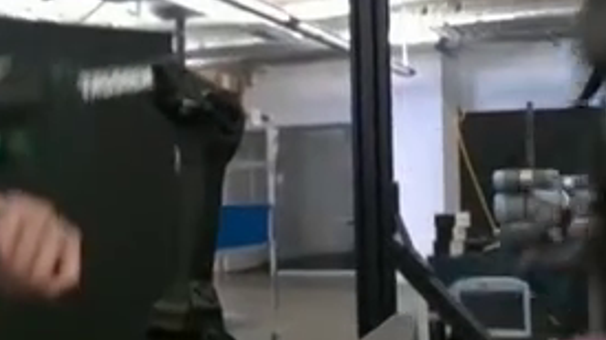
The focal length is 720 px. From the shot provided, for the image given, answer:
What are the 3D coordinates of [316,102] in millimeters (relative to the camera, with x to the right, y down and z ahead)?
(117, -470, 5175)

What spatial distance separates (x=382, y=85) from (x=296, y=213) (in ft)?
14.653

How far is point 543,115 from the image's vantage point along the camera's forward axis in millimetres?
4471

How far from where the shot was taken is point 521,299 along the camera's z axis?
2.509 metres

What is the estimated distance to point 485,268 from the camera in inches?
104.10

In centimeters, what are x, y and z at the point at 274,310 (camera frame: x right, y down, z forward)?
(-18.5, 99.9, 516.9)

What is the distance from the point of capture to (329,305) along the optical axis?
203.37 inches

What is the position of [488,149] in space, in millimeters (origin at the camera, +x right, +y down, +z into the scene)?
(1232, -143, 4634)

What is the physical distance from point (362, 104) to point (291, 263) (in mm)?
4476

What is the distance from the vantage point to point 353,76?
76.4 centimetres

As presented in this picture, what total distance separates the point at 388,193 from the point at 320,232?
4475 millimetres

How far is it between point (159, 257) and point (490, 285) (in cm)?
118.8

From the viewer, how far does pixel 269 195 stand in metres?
5.183

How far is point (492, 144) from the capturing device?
181.86 inches

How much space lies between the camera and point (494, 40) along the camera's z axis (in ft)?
15.308

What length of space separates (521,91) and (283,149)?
172.9 cm

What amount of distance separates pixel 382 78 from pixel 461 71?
4151 mm

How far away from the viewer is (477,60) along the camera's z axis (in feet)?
15.433
